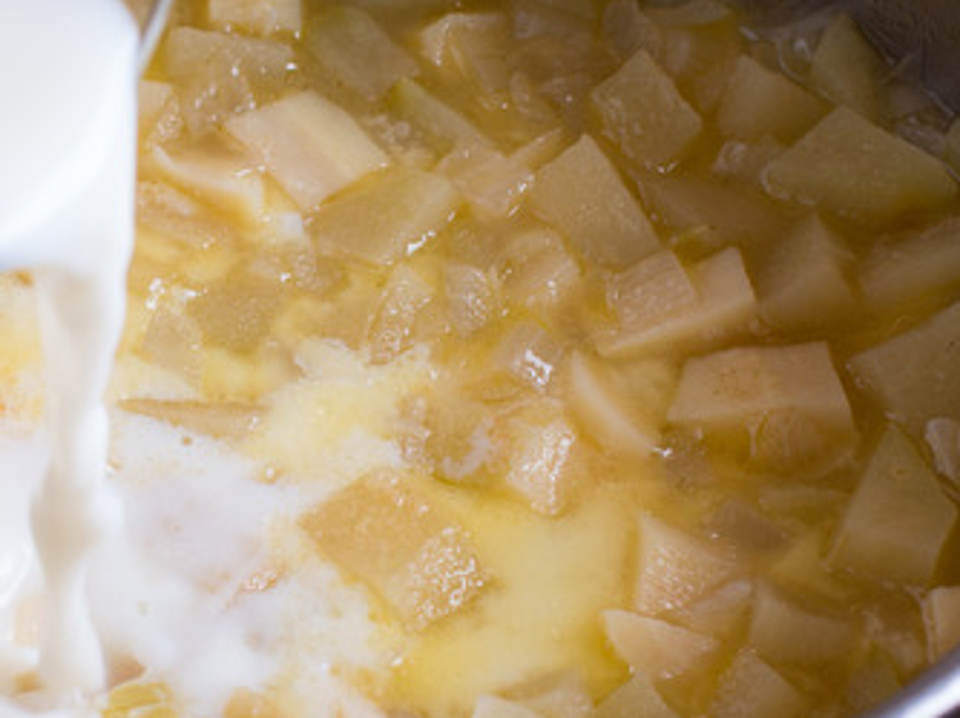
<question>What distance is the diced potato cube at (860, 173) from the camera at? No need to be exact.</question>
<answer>0.37 m</answer>
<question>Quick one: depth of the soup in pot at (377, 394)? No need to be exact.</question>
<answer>0.36 m</answer>
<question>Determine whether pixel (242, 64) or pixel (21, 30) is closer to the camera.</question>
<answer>pixel (21, 30)</answer>
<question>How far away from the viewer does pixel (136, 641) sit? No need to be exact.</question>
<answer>0.34 m</answer>
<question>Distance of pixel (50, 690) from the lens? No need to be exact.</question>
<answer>0.33 m</answer>
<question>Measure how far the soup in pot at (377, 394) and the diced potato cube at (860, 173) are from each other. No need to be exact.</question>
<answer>0.06 m</answer>
